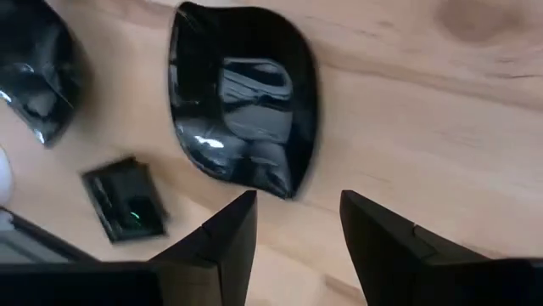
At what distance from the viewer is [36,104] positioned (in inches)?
7.31

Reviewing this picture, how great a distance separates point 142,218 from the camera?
195mm

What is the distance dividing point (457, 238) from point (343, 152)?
0.073 metres

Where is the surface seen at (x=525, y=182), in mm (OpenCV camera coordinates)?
(113, 13, 123)

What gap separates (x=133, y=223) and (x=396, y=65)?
0.196m

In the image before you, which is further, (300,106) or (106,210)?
(106,210)

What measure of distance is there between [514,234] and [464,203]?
1.02 inches

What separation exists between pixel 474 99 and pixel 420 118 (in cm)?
2.3

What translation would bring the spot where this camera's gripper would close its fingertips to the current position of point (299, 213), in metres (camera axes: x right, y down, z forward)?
(0.003, 0.018, 0.058)

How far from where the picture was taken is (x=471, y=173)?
13.0 centimetres

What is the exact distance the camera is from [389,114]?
0.135 meters

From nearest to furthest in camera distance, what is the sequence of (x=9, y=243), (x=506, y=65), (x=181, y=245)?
(x=181, y=245) → (x=506, y=65) → (x=9, y=243)

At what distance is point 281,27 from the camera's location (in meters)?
0.121

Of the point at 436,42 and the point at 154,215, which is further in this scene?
the point at 154,215

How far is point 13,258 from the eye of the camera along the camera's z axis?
1.025 ft

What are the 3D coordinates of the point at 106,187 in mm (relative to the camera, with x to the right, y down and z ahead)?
(-121, 24, 194)

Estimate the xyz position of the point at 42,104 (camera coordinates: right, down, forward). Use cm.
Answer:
(-15.9, -3.3, 18.5)

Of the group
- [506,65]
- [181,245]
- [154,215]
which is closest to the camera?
[181,245]

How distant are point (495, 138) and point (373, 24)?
76mm

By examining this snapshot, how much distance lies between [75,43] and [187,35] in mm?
106

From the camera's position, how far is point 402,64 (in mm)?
127

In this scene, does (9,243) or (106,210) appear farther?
(9,243)

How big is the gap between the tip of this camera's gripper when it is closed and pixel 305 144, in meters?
0.030

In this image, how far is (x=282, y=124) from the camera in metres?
0.128

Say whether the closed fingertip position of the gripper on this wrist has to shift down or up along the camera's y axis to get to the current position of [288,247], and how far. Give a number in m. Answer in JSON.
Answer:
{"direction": "down", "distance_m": 0.042}

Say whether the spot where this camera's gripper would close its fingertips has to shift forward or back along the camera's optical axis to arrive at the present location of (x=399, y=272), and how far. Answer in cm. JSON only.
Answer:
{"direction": "back", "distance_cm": 4.4}

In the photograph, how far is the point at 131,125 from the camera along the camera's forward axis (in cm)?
19.3
